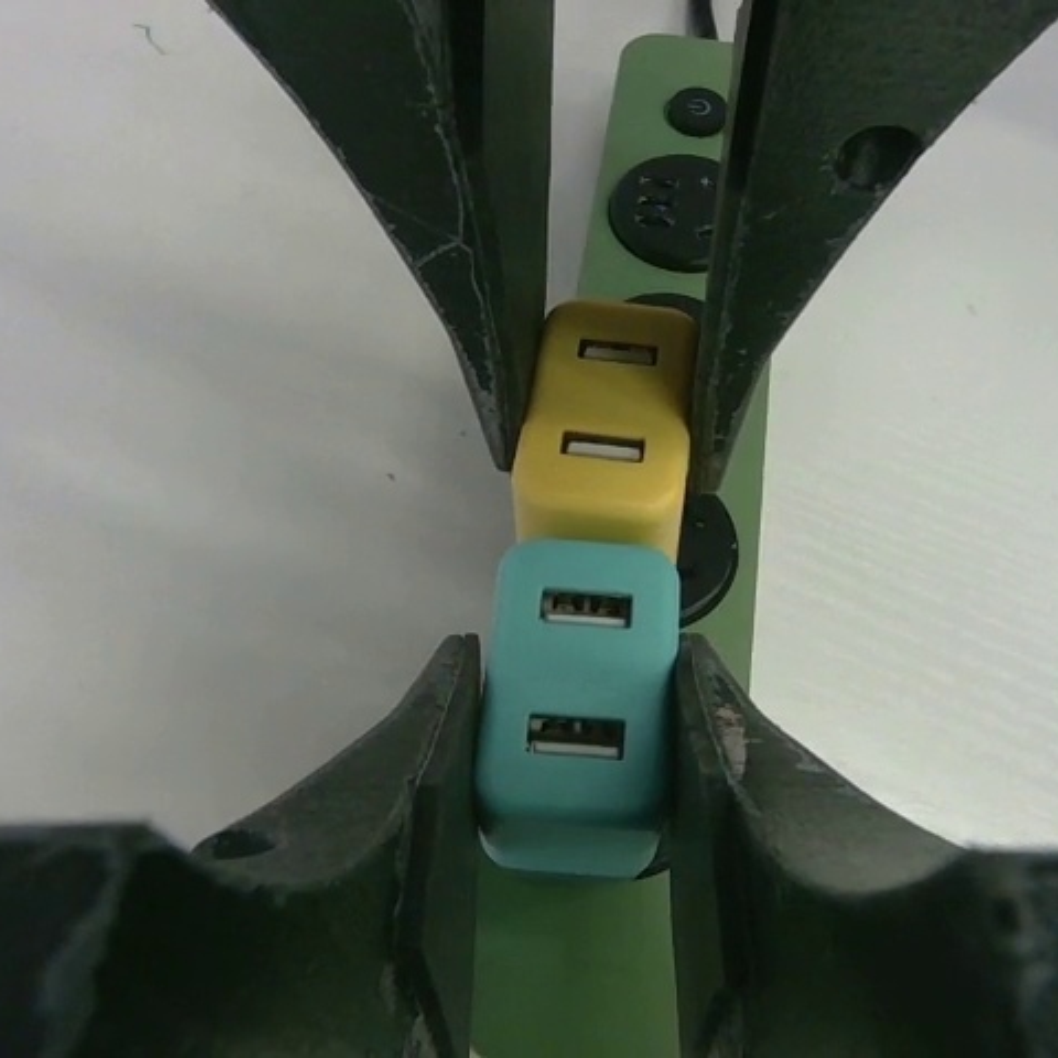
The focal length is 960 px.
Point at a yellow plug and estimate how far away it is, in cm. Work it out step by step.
Location: (605, 446)
Opposite edges: (530, 415), (689, 435)
Size in pixels = sqrt((689 - 530)^2 + (435 - 415)^2) = 160 px
Physical size: about 2.4 cm
Depth = focal length * physical size / size in pixels = 960 * 2.4 / 160 = 14.4 cm
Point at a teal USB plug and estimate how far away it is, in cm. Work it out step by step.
Location: (585, 627)
Opposite edges: (564, 873), (589, 543)
Size in pixels = sqrt((589 - 564)^2 + (873 - 543)^2) = 331 px
Physical size: about 4.5 cm
Depth = focal length * physical size / size in pixels = 960 * 4.5 / 331 = 13.1 cm
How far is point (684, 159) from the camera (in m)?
0.231
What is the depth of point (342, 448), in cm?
22.7
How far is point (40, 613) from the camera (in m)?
0.205
